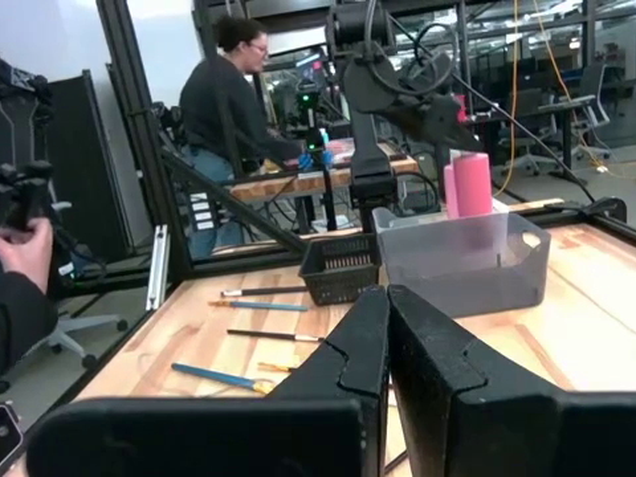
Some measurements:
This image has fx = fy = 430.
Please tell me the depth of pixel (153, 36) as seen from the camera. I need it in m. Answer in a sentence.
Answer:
Measured from the camera, pixel (153, 36) is 3.81 meters away.
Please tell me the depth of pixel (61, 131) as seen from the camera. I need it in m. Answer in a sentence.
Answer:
Measured from the camera, pixel (61, 131) is 3.60 meters away.
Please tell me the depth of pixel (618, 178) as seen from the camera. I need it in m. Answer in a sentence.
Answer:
Measured from the camera, pixel (618, 178) is 3.92 meters away.
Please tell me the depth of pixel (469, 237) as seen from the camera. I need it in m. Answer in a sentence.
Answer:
Measured from the camera, pixel (469, 237) is 0.59 meters away.
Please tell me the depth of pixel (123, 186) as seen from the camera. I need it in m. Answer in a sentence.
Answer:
Measured from the camera, pixel (123, 186) is 3.74 meters away.
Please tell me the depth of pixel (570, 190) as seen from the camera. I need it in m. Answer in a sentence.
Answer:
Measured from the camera, pixel (570, 190) is 3.50 meters away.
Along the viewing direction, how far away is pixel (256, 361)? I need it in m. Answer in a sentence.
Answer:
Pixel (256, 361) lies at roughly 0.49 meters from the camera.
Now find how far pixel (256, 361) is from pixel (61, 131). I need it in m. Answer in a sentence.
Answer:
The segment joining pixel (61, 131) and pixel (256, 361) has a length of 3.80 meters.
